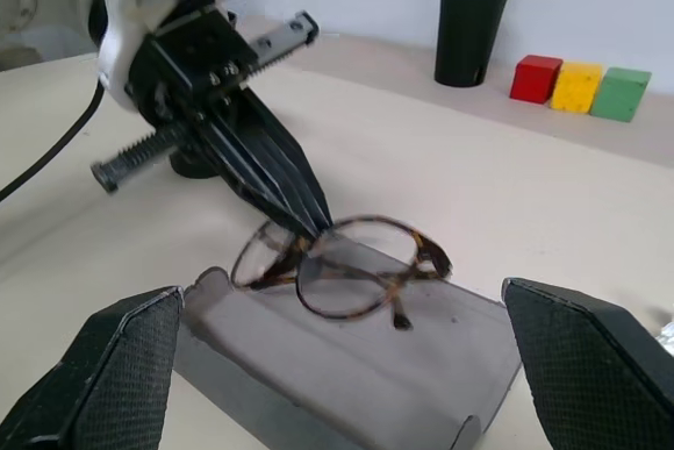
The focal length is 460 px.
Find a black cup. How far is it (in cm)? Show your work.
Position in the image: (463, 66)
Opposite edges: (438, 38), (493, 43)
Apparent span = √((493 − 438)² + (43 − 38)²) = 55 px
Actual span ≈ 6.6 cm
Distance from the camera = focal length × actual span ÷ apparent span = 460 × 6.6 ÷ 55 = 55.2 cm
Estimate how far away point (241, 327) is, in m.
0.247
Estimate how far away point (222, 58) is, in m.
0.181
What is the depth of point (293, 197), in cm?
18.2
